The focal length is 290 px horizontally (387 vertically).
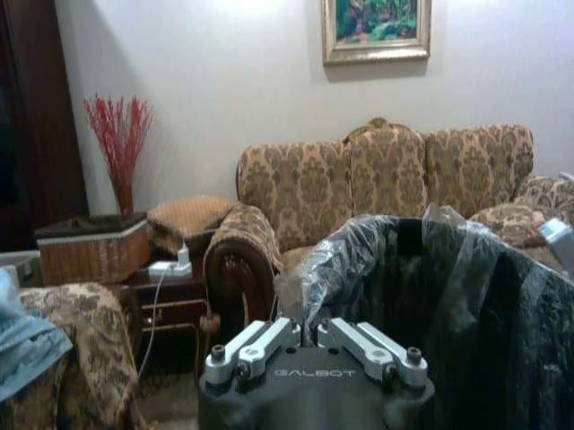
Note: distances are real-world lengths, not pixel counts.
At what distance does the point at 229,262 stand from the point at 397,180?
46.66 inches

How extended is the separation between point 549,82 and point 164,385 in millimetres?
3062

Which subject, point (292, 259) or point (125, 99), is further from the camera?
point (125, 99)

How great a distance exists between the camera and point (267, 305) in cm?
133.9

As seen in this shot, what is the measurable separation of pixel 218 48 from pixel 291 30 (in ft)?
1.683

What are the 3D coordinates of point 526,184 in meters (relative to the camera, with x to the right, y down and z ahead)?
(1.537, -0.152, 1.895)

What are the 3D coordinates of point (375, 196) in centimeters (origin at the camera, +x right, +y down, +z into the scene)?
(54.3, -9.1, 188.2)

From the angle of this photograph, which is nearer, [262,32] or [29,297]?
[29,297]

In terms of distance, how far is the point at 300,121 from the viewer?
2110mm

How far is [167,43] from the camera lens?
1.971m

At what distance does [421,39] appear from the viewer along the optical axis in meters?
2.100

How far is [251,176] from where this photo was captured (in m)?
1.831

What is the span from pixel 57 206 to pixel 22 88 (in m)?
0.520

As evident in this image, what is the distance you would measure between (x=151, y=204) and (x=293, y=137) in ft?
3.567

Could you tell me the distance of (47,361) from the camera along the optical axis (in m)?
0.691

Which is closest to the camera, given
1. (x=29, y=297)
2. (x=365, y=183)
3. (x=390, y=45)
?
(x=29, y=297)

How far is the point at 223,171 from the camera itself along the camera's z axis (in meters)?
2.104

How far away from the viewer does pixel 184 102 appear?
6.647 feet

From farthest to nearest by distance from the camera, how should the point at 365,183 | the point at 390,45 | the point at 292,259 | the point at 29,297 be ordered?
the point at 390,45
the point at 365,183
the point at 292,259
the point at 29,297

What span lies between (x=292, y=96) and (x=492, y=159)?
137.5 centimetres

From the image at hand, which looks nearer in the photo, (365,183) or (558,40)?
(365,183)

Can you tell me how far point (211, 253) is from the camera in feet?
4.232

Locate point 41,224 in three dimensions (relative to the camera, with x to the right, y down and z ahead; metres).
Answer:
(-1.466, 0.042, 1.696)
